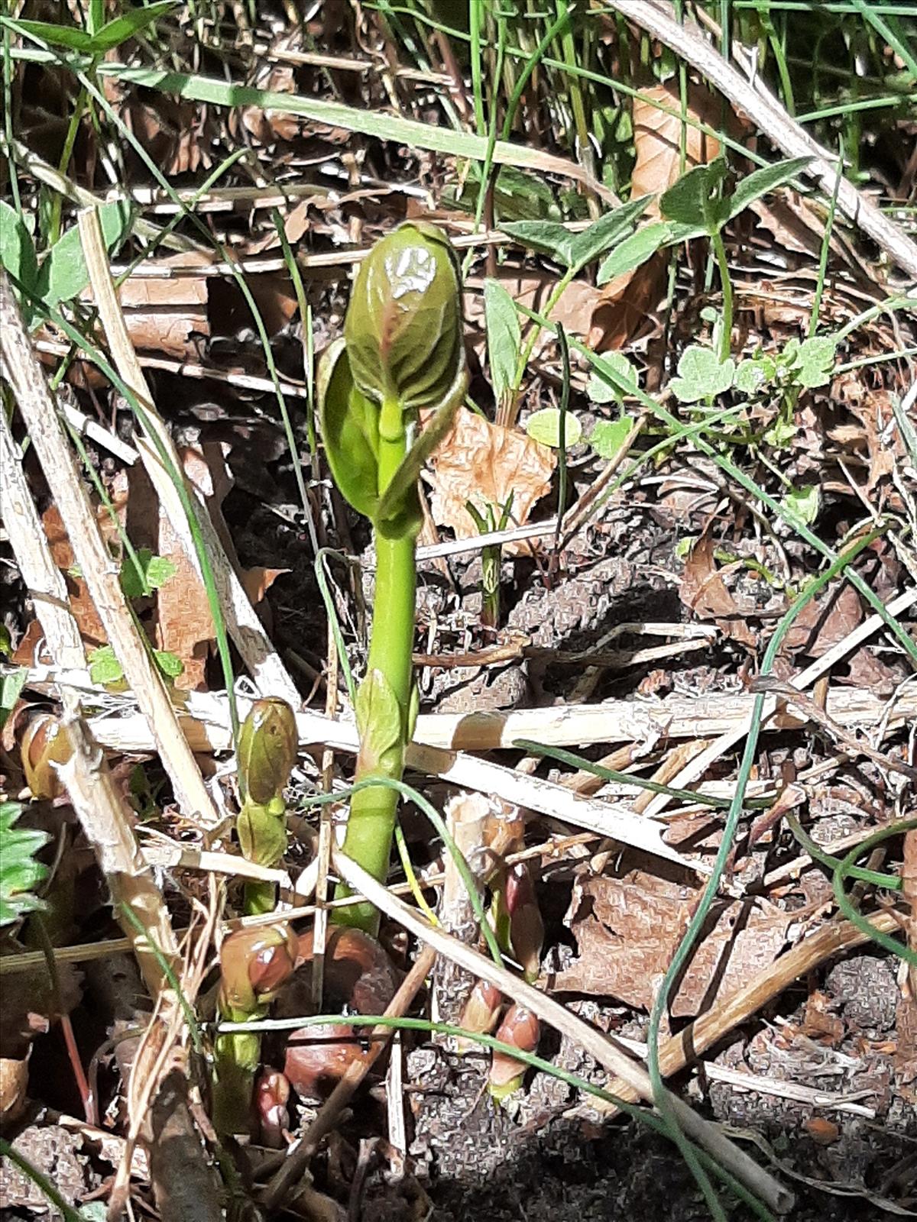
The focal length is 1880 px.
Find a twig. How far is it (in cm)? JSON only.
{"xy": [757, 995], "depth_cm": 39.5}
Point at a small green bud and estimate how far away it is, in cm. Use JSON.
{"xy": [407, 324], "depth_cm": 33.5}
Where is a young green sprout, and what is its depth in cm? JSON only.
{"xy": [382, 486], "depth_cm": 35.9}
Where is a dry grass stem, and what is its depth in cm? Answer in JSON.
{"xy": [168, 490], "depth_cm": 44.0}
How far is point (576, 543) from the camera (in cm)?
49.4
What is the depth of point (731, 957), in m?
0.411
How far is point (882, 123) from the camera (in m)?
0.510
